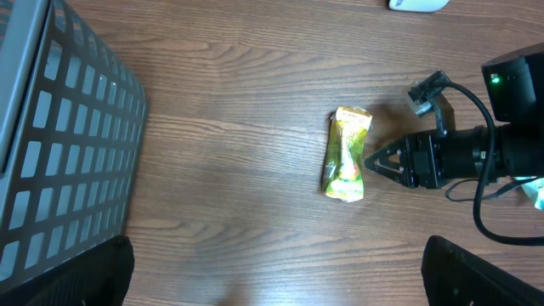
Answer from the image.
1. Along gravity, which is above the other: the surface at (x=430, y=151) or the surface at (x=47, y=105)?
surface at (x=47, y=105)
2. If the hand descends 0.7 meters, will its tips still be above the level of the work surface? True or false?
false
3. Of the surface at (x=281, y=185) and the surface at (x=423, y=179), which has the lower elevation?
surface at (x=281, y=185)
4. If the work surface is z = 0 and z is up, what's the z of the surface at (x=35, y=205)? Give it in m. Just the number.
0.224
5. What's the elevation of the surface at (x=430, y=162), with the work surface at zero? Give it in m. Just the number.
0.129
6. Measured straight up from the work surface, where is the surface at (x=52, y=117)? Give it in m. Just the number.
0.227
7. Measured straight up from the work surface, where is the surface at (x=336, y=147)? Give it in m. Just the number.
0.030
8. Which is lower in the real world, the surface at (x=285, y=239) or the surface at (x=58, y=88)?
surface at (x=285, y=239)
